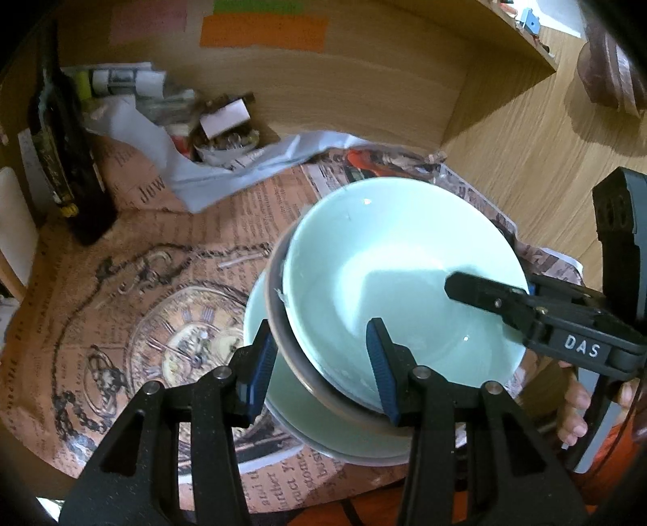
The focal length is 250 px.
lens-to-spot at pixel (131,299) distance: 16.7 cm.
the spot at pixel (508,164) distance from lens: 32.8 cm.
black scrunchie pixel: Not visible.
